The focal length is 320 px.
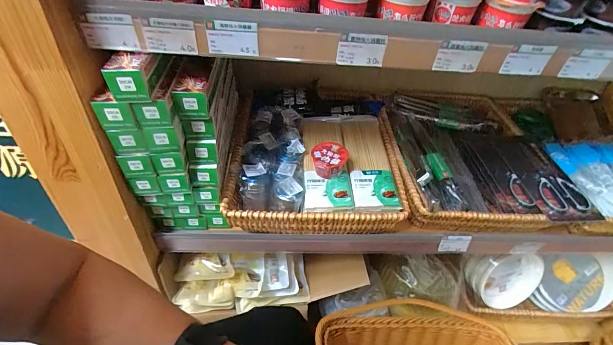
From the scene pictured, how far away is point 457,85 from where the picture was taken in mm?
953

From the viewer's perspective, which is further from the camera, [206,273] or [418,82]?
[418,82]

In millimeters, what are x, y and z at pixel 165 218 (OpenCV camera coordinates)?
(-260, 84, 594)

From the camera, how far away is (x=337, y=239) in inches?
24.88

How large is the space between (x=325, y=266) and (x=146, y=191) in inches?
18.13

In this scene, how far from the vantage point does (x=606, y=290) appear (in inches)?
34.48

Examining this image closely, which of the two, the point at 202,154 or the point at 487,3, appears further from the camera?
the point at 202,154

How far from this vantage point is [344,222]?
57.5cm

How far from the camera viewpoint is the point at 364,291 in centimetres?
79.3

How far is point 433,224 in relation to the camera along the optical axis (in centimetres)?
62.6

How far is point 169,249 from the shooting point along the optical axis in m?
0.630

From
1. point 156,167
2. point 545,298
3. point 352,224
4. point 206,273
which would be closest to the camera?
point 156,167

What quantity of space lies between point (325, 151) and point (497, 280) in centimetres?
69.7

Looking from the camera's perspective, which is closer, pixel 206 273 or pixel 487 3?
pixel 487 3

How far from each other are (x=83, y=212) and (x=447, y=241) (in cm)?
64.8

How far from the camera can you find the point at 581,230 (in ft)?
2.105

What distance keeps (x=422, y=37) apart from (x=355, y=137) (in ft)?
1.123

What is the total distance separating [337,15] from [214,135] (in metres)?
0.244

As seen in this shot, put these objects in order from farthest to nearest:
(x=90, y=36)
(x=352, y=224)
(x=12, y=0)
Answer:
1. (x=352, y=224)
2. (x=90, y=36)
3. (x=12, y=0)

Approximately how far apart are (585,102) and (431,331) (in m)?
0.918

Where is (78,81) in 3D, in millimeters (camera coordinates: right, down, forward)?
(-264, -105, 372)

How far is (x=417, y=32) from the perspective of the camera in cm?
38.4

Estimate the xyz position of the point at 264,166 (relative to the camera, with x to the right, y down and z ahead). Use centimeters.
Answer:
(-8.1, -1.3, 61.9)
